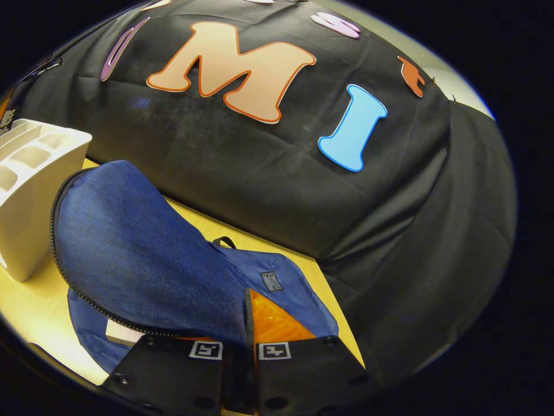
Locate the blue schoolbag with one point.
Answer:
(288, 289)

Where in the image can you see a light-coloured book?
(121,333)

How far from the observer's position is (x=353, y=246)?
24.96 inches

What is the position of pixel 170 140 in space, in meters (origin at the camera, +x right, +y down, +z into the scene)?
(-0.269, -0.206, 0.396)

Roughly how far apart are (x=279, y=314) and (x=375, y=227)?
0.617 m

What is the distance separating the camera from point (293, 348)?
0.064 meters

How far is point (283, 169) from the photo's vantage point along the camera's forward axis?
0.482 metres

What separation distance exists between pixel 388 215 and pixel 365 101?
1.453 ft

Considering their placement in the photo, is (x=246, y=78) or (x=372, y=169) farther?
(x=372, y=169)

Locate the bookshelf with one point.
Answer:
(23, 202)

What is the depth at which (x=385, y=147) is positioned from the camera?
0.495 m

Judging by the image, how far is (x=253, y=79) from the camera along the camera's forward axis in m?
0.356

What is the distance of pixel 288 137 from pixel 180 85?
32.5 centimetres

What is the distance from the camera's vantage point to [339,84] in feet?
1.297

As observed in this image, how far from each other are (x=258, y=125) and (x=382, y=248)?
26.93 inches

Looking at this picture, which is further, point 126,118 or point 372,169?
point 372,169

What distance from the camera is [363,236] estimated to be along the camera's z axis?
0.621 m

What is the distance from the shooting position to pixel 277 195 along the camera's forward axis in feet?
1.674

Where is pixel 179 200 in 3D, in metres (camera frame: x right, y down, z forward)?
(-0.278, -0.027, 0.476)
